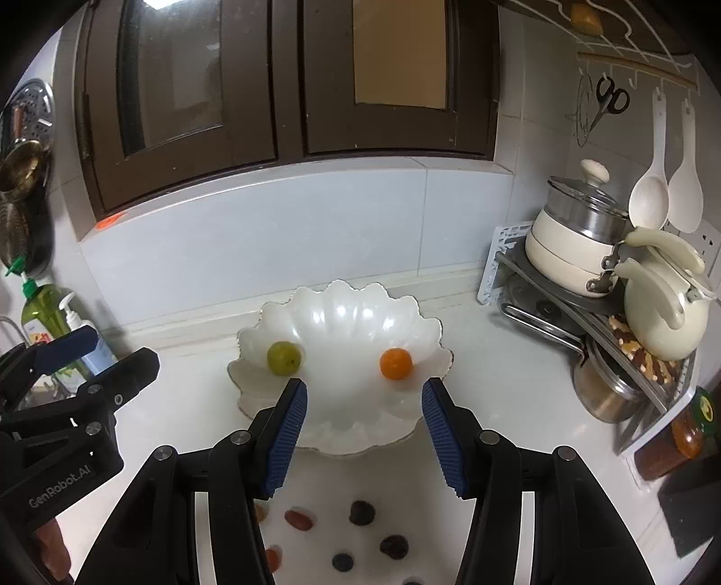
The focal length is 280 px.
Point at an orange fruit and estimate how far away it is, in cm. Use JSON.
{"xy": [396, 364], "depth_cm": 35.8}
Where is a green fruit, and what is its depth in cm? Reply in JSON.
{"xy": [284, 354], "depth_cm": 35.9}
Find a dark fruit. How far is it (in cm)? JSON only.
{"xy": [361, 510], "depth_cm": 22.9}
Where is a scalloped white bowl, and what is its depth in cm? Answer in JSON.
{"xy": [341, 327], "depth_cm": 44.4}
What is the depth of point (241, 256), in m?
0.387
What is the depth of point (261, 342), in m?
0.384
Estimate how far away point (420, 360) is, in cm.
37.3
